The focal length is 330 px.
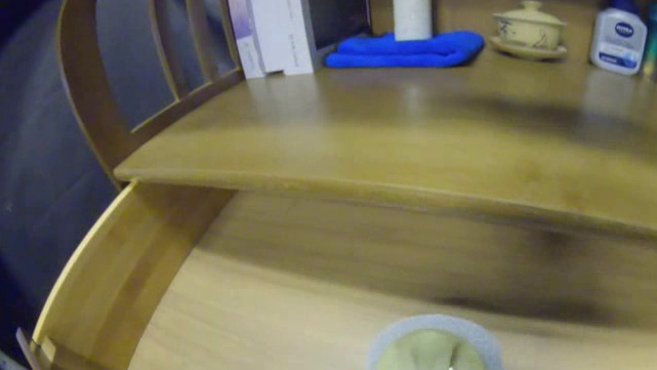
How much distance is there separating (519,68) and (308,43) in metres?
0.203

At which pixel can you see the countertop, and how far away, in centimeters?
[481, 156], 13.9 centimeters

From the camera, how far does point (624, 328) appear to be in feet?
0.452

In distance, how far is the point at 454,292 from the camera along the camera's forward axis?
0.693 ft

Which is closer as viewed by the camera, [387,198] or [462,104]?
[387,198]

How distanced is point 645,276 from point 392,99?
260mm

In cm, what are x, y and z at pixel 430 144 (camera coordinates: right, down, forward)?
(4.8, -2.4, 15.6)

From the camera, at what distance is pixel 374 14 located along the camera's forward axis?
1.299ft

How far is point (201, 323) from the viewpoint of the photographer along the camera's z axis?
0.821 feet

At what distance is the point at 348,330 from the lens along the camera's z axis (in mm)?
209

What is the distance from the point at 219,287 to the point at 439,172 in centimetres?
23.4

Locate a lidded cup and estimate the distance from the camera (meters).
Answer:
(528, 29), 0.257 meters

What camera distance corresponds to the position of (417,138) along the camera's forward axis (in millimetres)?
163

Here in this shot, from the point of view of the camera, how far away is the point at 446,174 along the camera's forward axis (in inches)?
5.20

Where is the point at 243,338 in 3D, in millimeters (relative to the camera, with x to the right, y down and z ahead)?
(-75, 129, 226)

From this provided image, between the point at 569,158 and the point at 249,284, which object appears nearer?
the point at 569,158

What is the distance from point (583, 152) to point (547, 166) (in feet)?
0.101

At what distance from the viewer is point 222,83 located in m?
0.352

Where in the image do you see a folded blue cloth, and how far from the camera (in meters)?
[404, 48], 0.286 meters

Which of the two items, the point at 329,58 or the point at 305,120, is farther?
the point at 329,58

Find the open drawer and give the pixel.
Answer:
(101, 289)
